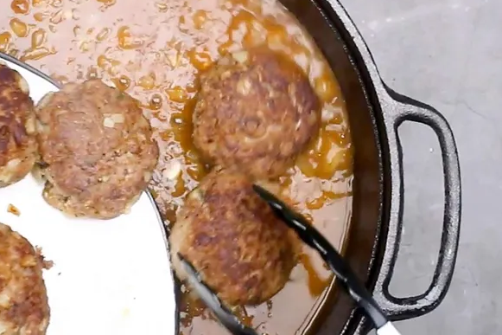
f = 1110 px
What is the real-world size of the skillet handle near <449, 221> at its longest, in inches?
approx. 4.7 inches
What is the depth value of the skillet handle near <449, 221>, in inches?
approx. 24.6 inches
